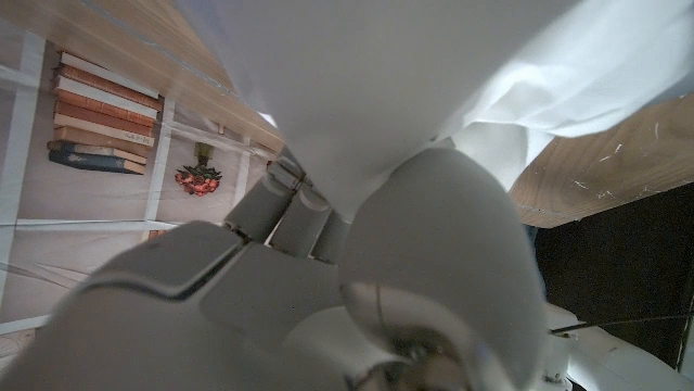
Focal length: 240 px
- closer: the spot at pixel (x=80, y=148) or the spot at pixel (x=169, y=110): The spot at pixel (x=80, y=148)
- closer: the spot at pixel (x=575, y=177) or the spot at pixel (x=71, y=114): The spot at pixel (x=575, y=177)
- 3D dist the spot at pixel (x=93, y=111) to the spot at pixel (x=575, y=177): 68.7 centimetres
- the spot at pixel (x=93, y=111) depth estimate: 40.1 centimetres
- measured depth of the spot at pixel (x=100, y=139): 41.4 centimetres
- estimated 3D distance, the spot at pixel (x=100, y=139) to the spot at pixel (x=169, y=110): 12.2 centimetres
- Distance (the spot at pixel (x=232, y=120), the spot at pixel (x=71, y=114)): 23.1 centimetres
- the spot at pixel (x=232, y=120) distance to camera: 48.9 centimetres
